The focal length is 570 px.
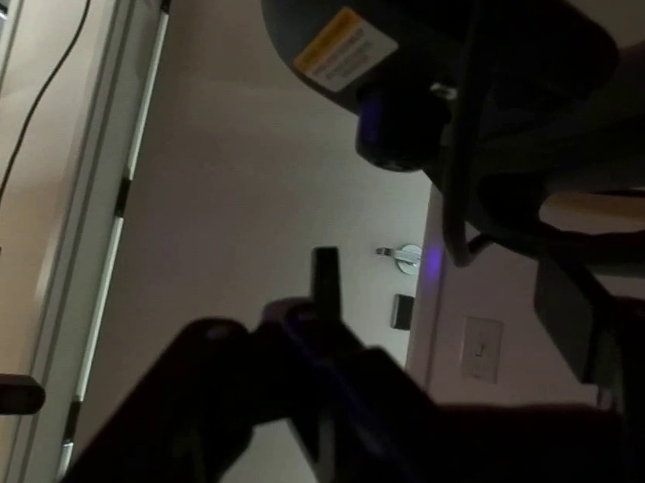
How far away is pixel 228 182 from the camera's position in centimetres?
165.0

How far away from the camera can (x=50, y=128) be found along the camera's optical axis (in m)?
1.558

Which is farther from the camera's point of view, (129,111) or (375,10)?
(129,111)

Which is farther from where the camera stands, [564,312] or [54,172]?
[54,172]

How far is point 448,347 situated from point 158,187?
96.2 centimetres

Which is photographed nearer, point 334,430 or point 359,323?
point 334,430

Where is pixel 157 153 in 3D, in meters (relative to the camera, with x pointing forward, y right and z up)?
(1.656, -0.473, 0.253)

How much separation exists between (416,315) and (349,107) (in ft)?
3.159

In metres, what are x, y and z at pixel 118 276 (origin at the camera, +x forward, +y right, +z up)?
(1.620, -0.568, -0.097)

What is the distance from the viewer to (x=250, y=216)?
1645mm

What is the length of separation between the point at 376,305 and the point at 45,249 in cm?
90.9

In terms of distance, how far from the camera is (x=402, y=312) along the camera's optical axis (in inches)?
67.08

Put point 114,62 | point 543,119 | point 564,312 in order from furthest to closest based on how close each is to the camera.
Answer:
point 114,62 > point 543,119 > point 564,312

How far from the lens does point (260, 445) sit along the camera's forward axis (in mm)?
1602

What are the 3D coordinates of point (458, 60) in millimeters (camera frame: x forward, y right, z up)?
(158, 38, 51)

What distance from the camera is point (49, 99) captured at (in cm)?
157.2

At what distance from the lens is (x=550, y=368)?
1.042 m

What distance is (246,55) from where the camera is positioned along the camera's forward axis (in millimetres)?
1675

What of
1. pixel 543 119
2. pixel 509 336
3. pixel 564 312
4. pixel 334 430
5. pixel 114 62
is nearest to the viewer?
pixel 334 430

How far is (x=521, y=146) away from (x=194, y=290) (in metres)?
1.469

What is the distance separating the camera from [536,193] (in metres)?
0.251

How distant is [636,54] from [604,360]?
102 mm
